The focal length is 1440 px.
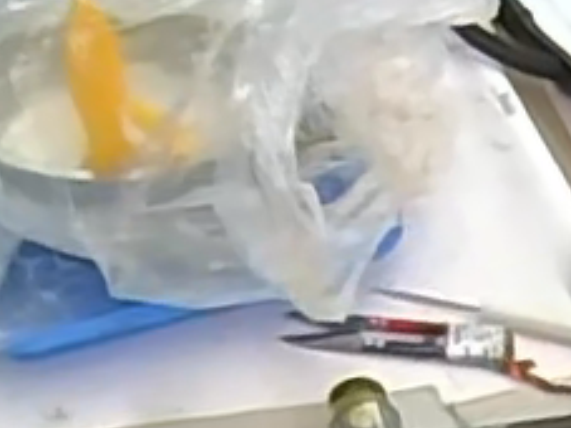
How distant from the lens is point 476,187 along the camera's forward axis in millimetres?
761

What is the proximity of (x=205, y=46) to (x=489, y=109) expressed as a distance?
0.916 feet

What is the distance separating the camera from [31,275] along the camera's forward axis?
0.68 meters

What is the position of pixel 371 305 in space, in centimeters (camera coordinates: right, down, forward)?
(4.1, 4.3, 69.4)

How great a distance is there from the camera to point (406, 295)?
69.8 centimetres

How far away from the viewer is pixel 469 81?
0.83m

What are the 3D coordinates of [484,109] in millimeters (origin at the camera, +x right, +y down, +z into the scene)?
(113, -59, 822)

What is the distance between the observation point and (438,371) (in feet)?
2.17

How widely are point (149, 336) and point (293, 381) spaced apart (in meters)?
0.07

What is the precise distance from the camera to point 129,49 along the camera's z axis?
0.59 metres

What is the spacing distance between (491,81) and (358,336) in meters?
0.23

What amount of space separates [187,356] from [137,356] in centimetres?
2.3

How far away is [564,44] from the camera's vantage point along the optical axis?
2.878ft

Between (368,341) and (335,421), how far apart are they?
2.87 inches

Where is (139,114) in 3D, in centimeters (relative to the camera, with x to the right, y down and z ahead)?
(-6.2, -4.2, 61.3)

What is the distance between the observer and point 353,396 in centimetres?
61.7

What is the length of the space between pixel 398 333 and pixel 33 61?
0.22 metres

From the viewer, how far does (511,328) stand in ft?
2.21
